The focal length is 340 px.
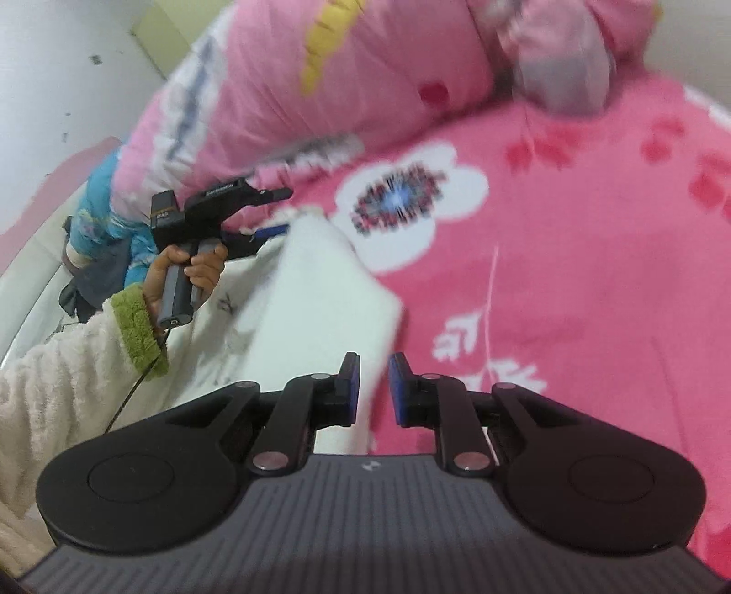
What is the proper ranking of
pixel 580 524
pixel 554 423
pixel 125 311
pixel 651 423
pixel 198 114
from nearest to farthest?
1. pixel 580 524
2. pixel 554 423
3. pixel 651 423
4. pixel 125 311
5. pixel 198 114

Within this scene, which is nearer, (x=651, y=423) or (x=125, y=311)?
(x=651, y=423)

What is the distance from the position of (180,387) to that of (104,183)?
719 millimetres

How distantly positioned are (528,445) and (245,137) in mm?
661

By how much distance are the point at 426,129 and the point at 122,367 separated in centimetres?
58.8

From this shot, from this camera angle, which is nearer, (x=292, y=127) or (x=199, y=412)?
(x=199, y=412)

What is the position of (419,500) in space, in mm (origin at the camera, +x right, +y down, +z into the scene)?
(8, 35, 47)

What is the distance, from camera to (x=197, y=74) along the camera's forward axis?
50.8 centimetres

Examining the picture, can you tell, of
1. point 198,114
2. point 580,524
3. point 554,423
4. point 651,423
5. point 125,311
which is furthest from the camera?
point 198,114

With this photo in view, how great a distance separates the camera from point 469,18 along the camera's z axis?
397 mm

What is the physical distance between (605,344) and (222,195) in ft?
1.292

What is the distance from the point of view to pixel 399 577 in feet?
0.105

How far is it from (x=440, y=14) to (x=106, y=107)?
1899mm

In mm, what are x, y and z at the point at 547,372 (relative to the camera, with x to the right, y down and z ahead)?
(122, 59, 210)

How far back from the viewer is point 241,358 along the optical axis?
0.362m

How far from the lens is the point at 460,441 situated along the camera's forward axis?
6.4cm

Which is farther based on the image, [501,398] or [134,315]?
[134,315]

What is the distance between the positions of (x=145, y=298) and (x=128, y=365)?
0.277 ft

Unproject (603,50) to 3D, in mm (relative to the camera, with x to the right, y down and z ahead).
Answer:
(345, -353, 325)

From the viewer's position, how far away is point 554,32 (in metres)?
0.337

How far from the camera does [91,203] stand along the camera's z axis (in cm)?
72.2

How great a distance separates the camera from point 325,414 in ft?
0.306

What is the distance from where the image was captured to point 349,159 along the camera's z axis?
1.945ft
